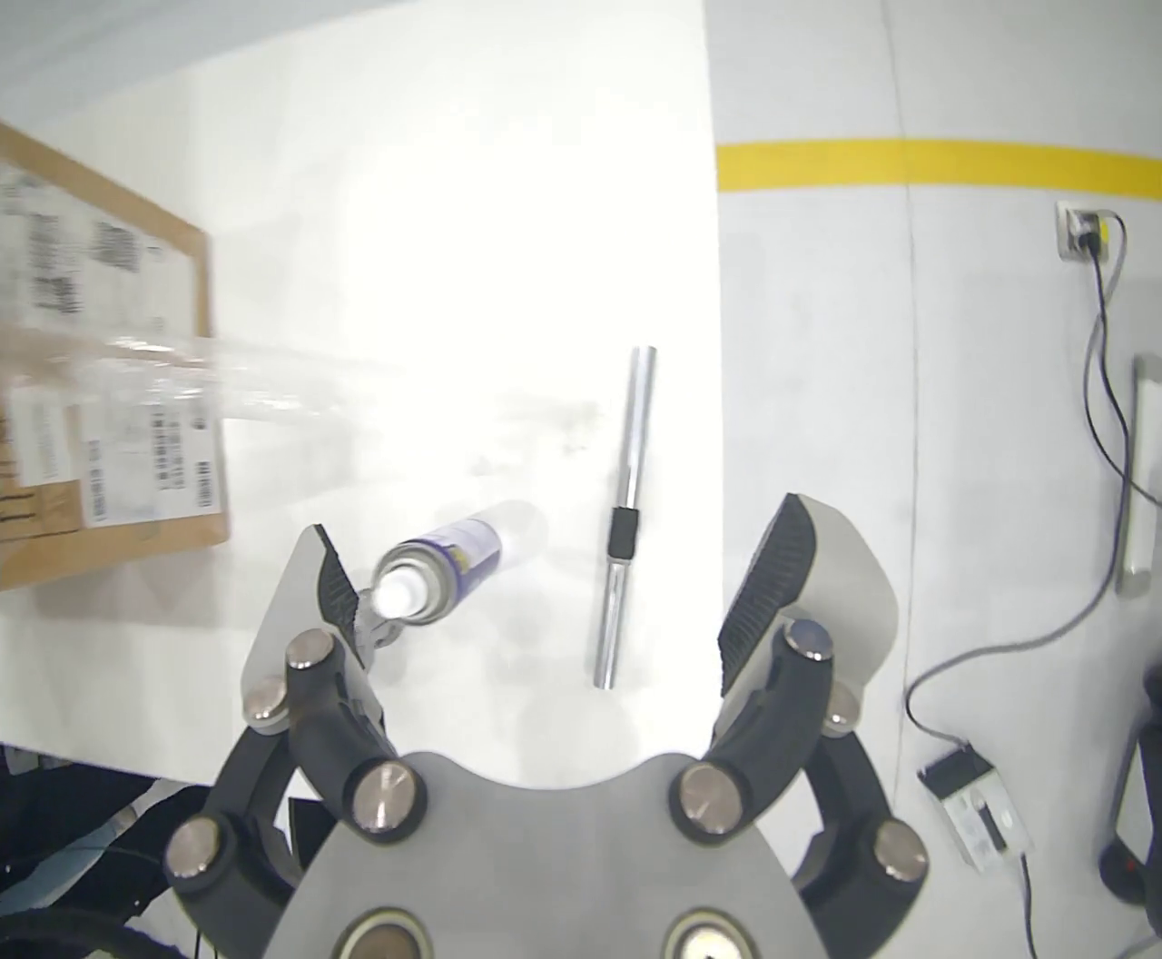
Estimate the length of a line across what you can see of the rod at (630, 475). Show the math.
True size ≈ 22.6 cm
Edge pixels: (603, 689), (647, 346)
Size in the image = √((647 - 603)² + (689 - 346)²) = 346 px
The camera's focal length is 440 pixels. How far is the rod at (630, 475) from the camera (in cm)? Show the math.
Depth = focal length × true size / size in the image = 440 × 22.6 / 346 = 28.7 cm
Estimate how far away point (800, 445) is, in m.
0.857
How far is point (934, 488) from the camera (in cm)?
81.8
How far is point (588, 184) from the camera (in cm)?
28.3
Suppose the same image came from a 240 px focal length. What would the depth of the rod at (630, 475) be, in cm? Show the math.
Depth = focal length × true size / size in the image = 240 × 22.6 / 346 = 15.7 cm
